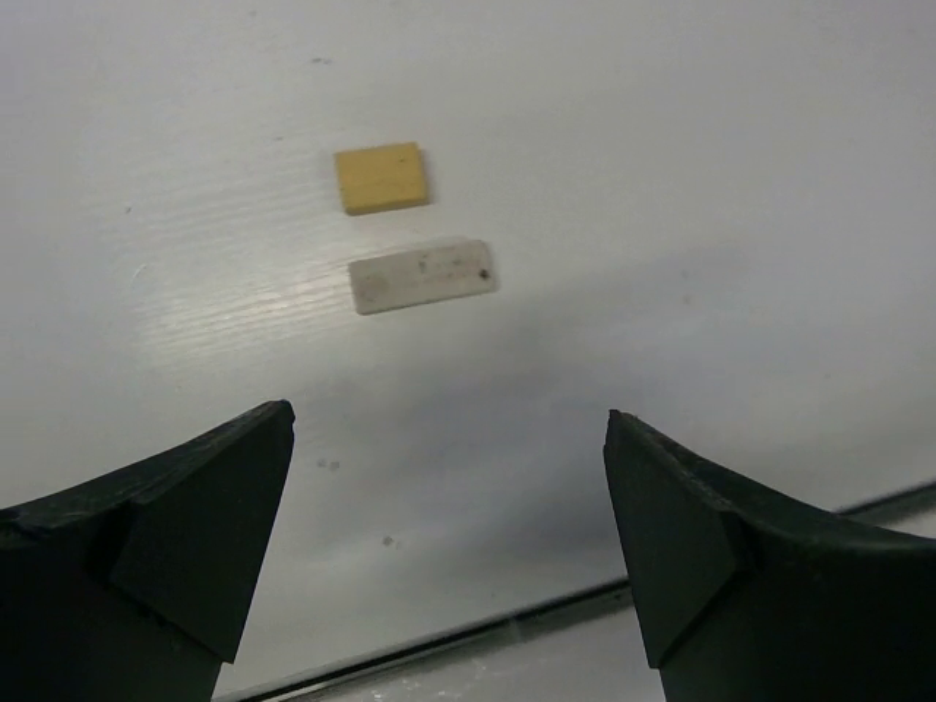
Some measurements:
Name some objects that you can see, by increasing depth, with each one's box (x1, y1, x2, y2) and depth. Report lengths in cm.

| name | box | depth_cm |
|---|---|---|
| yellow rectangular block | [335, 142, 429, 215] | 21.7 |
| white rectangular block | [348, 241, 496, 314] | 22.2 |

